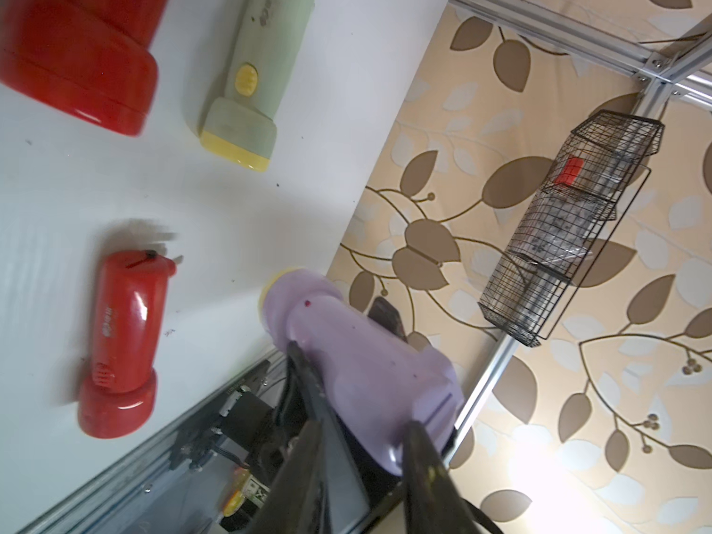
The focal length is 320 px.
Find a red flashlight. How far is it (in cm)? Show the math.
Position in the image: (116, 399)
Edges: (110, 438), (141, 250)
Size in the image = √((141 - 110)² + (438 - 250)²) = 191 px
Physical size ≈ 12.4 cm
Distance = focal length · physical size / size in the image = 320 · 12.4 / 191 = 20.8 cm
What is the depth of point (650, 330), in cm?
62.3
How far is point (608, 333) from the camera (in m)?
0.64
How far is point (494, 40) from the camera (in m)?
0.65
